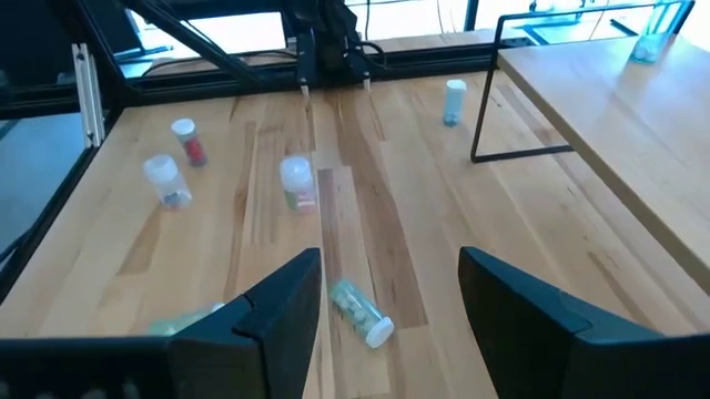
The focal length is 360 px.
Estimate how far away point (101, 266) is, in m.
0.37
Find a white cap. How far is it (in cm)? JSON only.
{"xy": [381, 331], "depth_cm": 29.6}
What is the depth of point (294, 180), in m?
0.38
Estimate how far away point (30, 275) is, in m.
0.36
